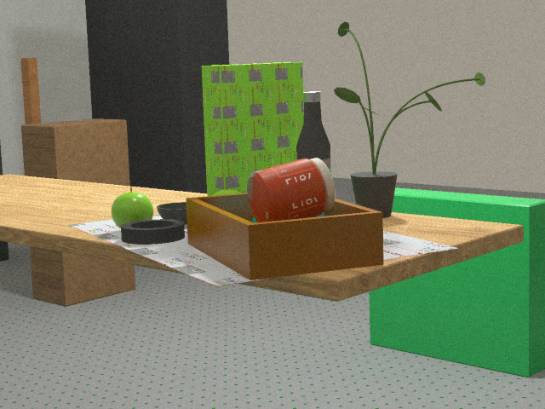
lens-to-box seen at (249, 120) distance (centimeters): 183
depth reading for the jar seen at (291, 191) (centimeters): 144
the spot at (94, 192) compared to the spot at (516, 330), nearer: spot at (94, 192)
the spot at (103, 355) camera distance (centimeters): 313
